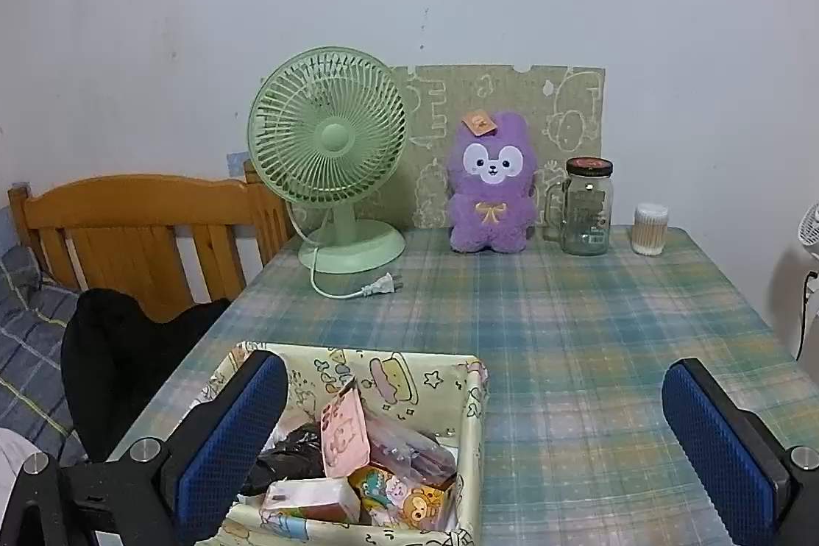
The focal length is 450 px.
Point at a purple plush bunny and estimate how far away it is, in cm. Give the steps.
Location: (491, 186)
Edges: (490, 111), (492, 251)
Apparent size = sqrt((492 - 490)**2 + (251 - 111)**2) = 140 px
Actual size ~ 22.3 cm
Depth = focal length * actual size / apparent size = 450 * 22.3 / 140 = 71.7 cm
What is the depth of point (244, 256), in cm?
82.7
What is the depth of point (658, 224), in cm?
66.3
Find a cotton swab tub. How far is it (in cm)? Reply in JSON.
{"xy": [650, 230], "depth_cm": 67.0}
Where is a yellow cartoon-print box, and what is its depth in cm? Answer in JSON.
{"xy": [413, 503], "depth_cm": 24.4}
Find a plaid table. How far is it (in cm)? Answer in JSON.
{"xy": [564, 337], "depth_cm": 49.4}
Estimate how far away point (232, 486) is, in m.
0.070
